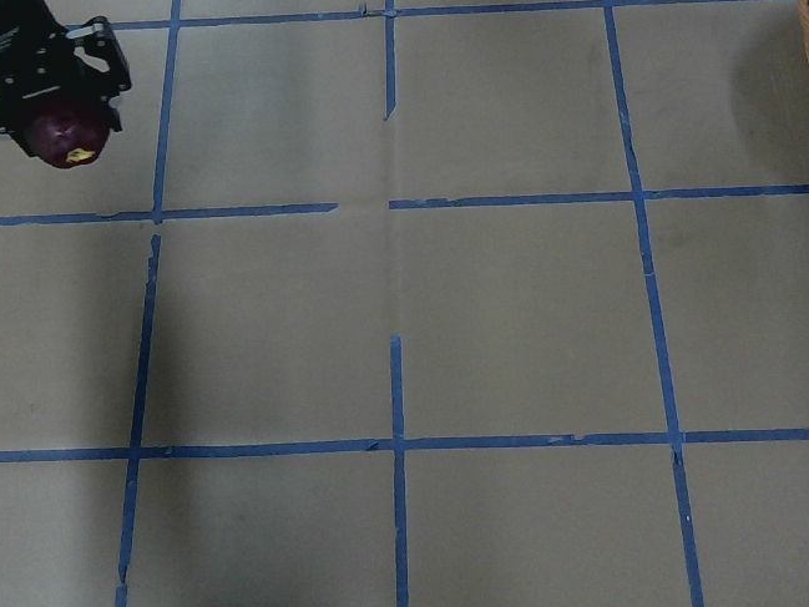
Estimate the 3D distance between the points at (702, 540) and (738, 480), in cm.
6.2
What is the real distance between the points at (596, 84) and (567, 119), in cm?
5.6
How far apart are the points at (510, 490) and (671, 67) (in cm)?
48.0
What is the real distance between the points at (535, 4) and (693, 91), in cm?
19.8
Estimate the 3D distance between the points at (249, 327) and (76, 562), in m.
0.25
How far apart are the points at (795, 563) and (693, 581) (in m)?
0.09
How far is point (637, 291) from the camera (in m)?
0.83
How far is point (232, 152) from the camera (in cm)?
92.1
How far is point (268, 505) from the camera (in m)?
0.77
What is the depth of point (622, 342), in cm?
81.3
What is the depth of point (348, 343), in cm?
82.8
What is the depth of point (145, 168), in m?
0.92
